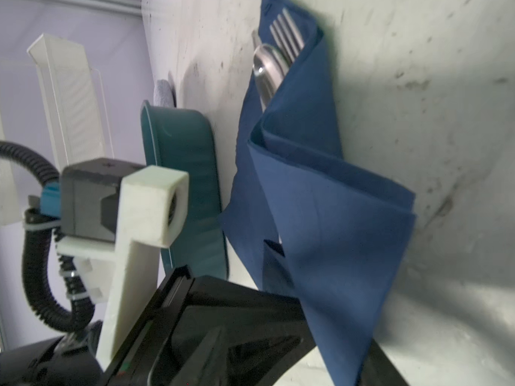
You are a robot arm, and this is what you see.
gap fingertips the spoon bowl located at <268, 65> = 13.0 centimetres
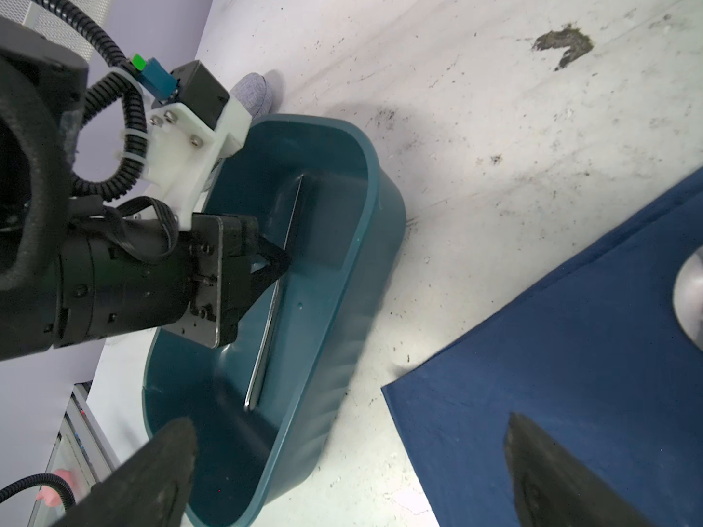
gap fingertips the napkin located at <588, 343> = 13.2 centimetres
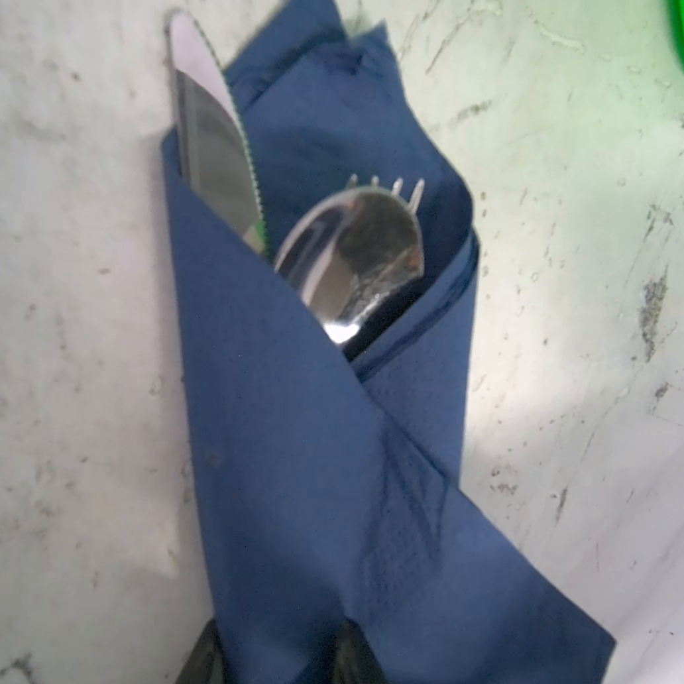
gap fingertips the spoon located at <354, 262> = 7.7 centimetres
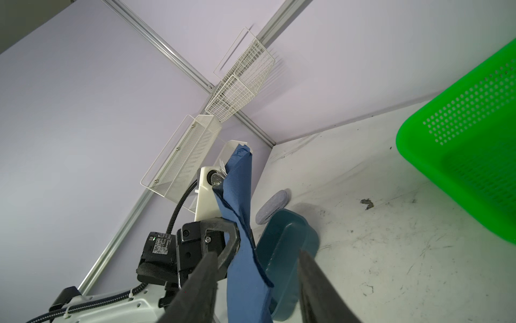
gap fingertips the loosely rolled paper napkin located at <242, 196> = 9.3 centimetres
